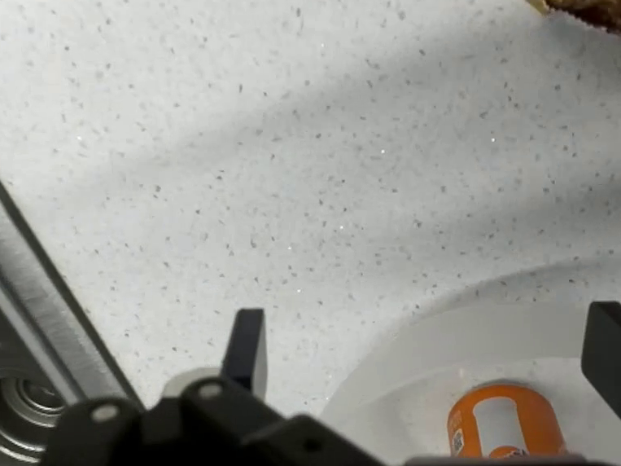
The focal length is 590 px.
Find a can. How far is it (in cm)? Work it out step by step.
Location: (501, 424)
Endpoints: (448, 422), (556, 416)
Span in pixels = √((556 − 448)² + (422 − 416)²) = 108 px
Real span ≈ 5.4 cm
Distance from the camera = focal length × real span / span in pixels = 590 × 5.4 / 108 = 29.5 cm
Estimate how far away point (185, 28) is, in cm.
24.7
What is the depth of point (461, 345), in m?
0.224
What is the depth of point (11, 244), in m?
0.304
